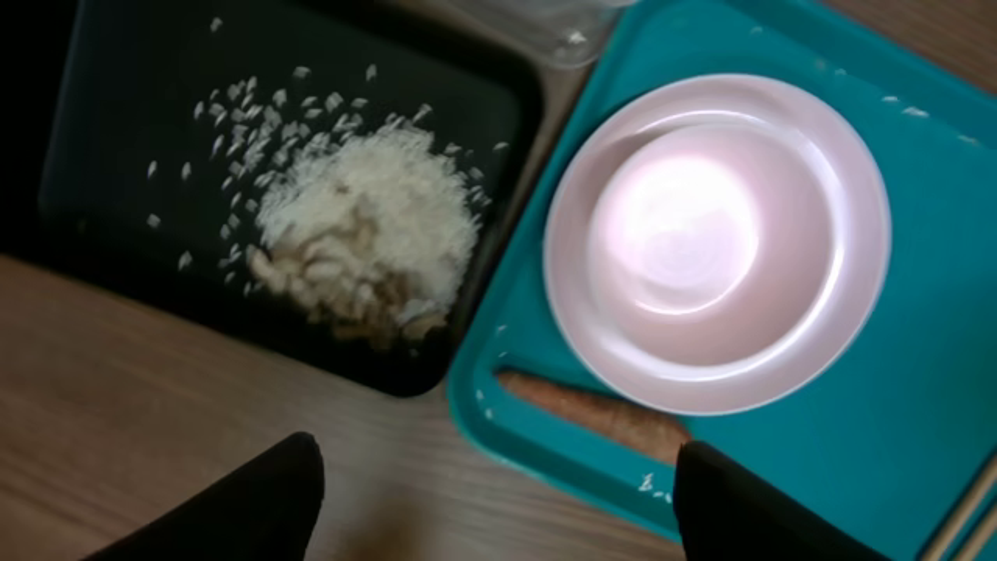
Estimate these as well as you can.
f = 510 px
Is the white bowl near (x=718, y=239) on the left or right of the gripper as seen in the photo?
Right

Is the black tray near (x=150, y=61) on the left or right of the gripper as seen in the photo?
Left

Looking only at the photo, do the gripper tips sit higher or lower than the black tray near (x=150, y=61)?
Lower

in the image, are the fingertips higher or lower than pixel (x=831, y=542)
Higher

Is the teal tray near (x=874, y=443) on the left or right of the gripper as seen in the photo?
Right

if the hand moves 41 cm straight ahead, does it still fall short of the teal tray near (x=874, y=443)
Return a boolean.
False

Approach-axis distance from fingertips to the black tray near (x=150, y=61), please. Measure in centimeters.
23.1 cm

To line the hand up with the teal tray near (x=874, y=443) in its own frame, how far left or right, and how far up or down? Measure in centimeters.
23.7 cm right, 15.9 cm down

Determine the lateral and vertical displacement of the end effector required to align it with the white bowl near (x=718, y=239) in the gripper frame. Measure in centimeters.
12.5 cm right, 3.3 cm down

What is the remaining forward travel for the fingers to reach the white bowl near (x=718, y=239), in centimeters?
19.8 cm

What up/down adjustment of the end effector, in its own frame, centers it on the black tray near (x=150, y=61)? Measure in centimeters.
6.0 cm up

